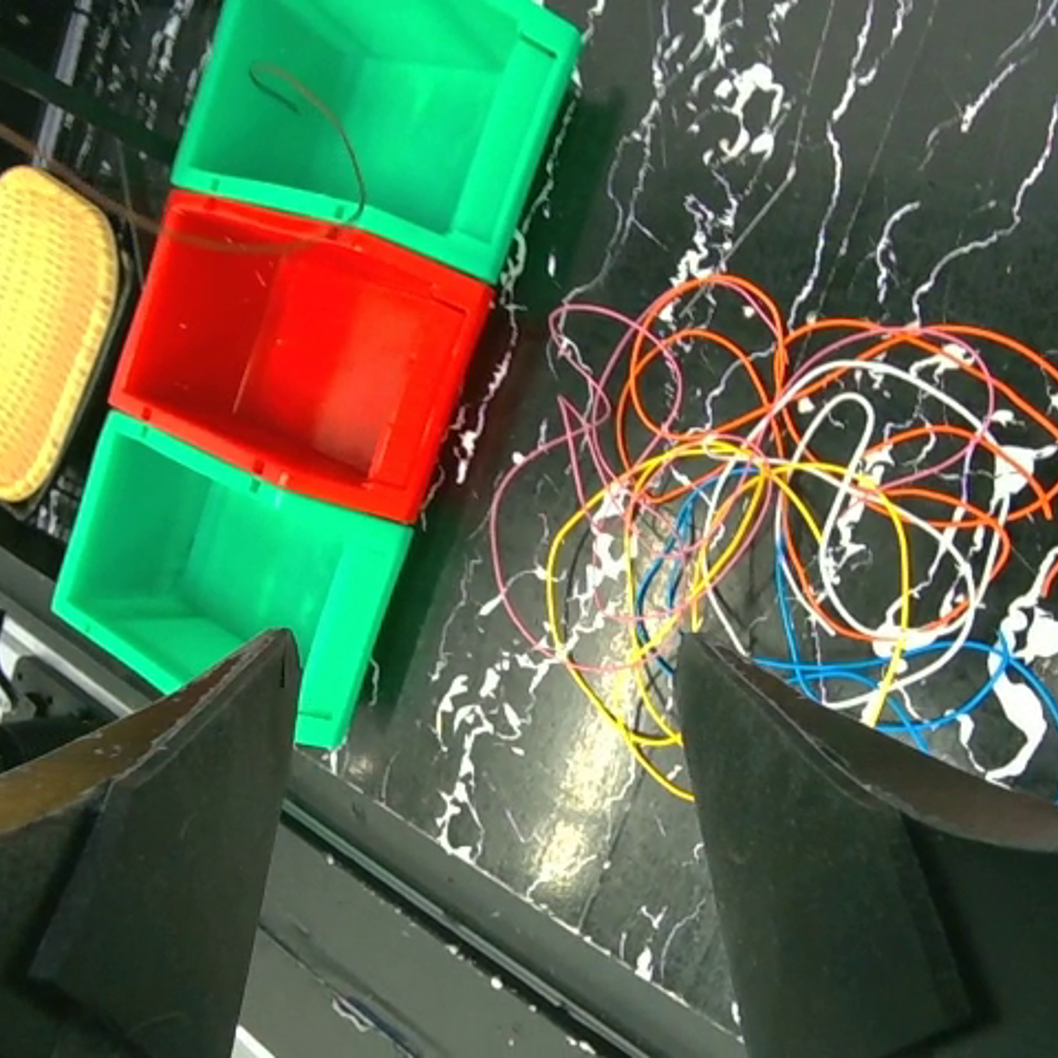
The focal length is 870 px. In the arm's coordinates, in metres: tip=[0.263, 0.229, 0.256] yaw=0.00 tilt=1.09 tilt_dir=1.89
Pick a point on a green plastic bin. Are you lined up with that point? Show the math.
Green plastic bin: at (190, 560)
Where the gripper would land if it went straight down: (797, 650)
Offset right in the picture ≈ -0.358 m
Offset up in the picture ≈ 0.058 m
Picture right, in the arm's axes = (cos(yaw), sin(yaw)) = (cos(0.00), sin(0.00)) = (1.000, 0.000)
Picture up, in the arm's axes = (-sin(yaw), cos(yaw)) = (0.000, 1.000)
Move = offset right × picture right + offset up × picture up = -0.358 × (1.000, 0.000) + 0.058 × (0.000, 1.000) = (-0.358, 0.058) m
Goal = tip + move = (0.263, 0.229) + (-0.358, 0.058) = (-0.095, 0.287) m
Length of the move = √((-0.358)² + 0.058²) = 0.363 m
Lined up (within 0.02 m)? 0.363 ≥ 0.02, so no
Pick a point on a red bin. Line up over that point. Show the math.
Red bin: at (307, 362)
Where the gripper would land if it went straight down: (797, 650)
Offset right in the picture ≈ -0.261 m
Offset up in the picture ≈ 0.166 m
Picture right, in the arm's axes = (cos(yaw), sin(yaw)) = (cos(0.00), sin(0.00)) = (1.000, 0.000)
Picture up, in the arm's axes = (-sin(yaw), cos(yaw)) = (0.000, 1.000)
Move = offset right × picture right + offset up × picture up = -0.261 × (1.000, 0.000) + 0.166 × (0.000, 1.000) = (-0.261, 0.166) m
Goal = tip + move = (0.263, 0.229) + (-0.261, 0.166) = (0.002, 0.395) m
Length of the move = √((-0.261)² + 0.166²) = 0.309 m
Lined up before moving (within 0.02 m)? 0.309 ≥ 0.02, so no
